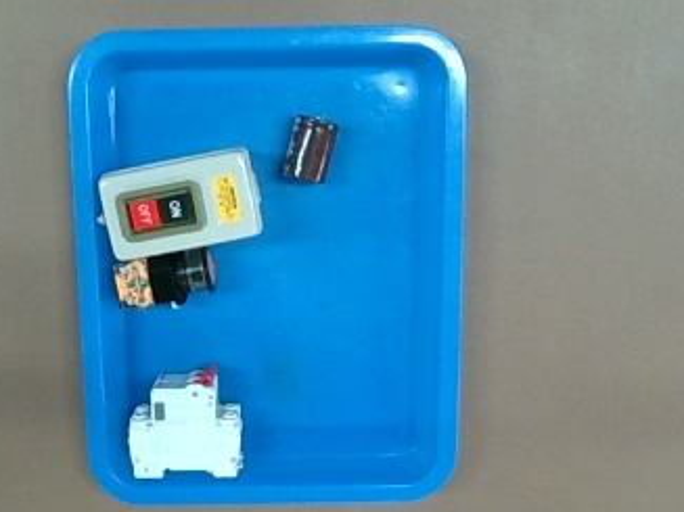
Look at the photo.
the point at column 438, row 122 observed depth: 55.4 centimeters.
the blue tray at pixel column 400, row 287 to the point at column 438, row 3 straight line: 19.7 centimeters.
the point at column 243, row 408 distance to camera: 59.2 centimeters.
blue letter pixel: No blue letter in view.
